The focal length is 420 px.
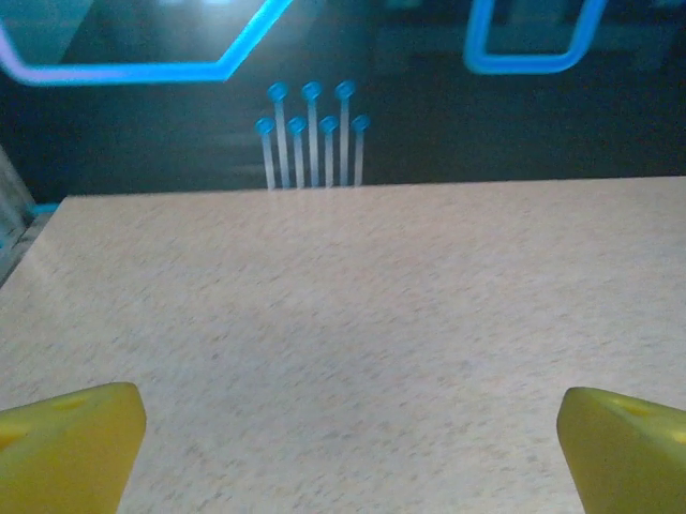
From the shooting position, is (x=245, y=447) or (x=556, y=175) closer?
(x=245, y=447)

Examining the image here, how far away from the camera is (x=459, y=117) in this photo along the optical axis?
48.9 cm

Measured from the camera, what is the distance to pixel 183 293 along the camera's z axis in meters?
0.405

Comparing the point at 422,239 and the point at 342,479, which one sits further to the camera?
the point at 422,239

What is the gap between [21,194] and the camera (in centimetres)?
50.5

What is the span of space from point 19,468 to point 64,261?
0.450 meters

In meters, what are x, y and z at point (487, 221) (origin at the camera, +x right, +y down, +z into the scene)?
(0.170, -0.042, 0.492)

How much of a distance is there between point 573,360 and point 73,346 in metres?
0.433

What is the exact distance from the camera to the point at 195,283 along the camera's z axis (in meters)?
0.416

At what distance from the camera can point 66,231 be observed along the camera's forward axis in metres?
0.472

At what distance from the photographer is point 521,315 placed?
0.390 meters

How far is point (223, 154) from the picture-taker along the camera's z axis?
499 mm

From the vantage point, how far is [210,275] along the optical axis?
42.3 cm

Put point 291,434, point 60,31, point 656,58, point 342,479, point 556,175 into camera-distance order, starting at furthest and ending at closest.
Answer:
point 556,175 → point 656,58 → point 60,31 → point 291,434 → point 342,479

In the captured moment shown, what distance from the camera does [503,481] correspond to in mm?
284

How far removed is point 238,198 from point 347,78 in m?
0.194

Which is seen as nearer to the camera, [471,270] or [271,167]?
[471,270]

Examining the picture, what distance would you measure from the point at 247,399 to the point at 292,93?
0.320 meters

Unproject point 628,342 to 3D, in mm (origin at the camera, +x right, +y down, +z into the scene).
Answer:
(254, 76, 368)

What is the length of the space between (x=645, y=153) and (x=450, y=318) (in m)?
0.385

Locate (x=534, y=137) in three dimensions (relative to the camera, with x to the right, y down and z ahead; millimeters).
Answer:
(237, -147, 513)

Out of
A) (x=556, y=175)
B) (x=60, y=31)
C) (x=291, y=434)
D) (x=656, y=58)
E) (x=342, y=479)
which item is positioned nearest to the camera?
(x=342, y=479)

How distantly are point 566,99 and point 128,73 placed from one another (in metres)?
0.488
